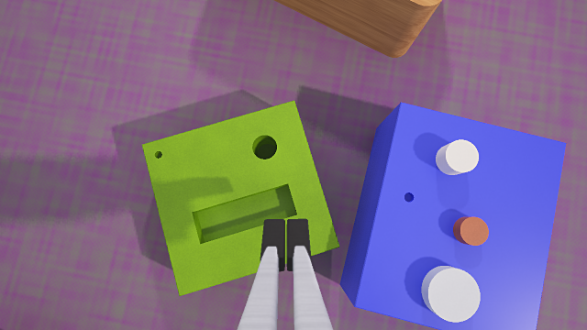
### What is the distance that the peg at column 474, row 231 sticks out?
8 millimeters

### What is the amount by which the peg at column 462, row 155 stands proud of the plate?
13 millimeters

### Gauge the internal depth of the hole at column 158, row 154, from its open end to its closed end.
5 millimeters

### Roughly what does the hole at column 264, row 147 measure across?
15 millimeters

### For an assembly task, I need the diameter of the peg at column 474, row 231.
14 millimeters

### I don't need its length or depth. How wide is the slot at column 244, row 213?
19 millimeters

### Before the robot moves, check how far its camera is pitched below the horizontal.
82°

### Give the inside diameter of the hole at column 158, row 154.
4 millimeters

